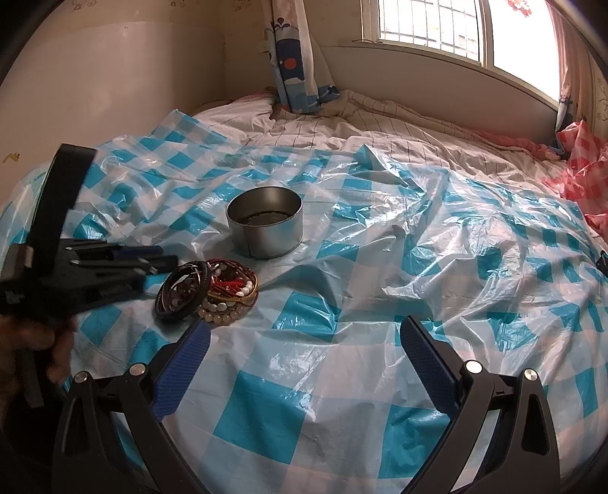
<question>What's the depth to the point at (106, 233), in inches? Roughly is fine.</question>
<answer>Around 12 inches</answer>
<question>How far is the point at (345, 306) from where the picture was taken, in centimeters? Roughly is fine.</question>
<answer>Around 23 centimeters</answer>
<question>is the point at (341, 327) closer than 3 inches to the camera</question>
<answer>Nope</answer>
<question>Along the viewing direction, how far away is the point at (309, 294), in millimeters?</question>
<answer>Around 237 millimeters</answer>
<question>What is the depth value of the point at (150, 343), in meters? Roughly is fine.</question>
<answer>Around 0.17 meters</answer>
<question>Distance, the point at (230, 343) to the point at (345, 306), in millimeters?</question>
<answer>Around 116 millimeters</answer>
